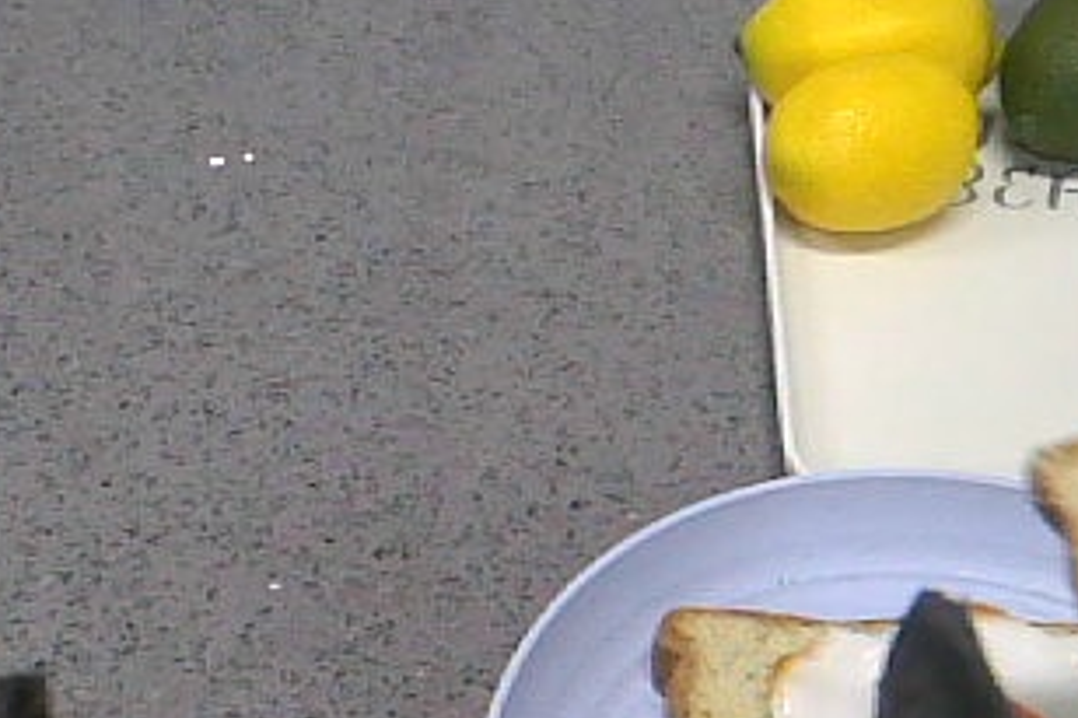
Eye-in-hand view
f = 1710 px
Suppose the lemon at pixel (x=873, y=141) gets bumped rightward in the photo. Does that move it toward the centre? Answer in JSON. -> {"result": "no"}
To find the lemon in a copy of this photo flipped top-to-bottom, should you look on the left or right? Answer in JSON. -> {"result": "right"}
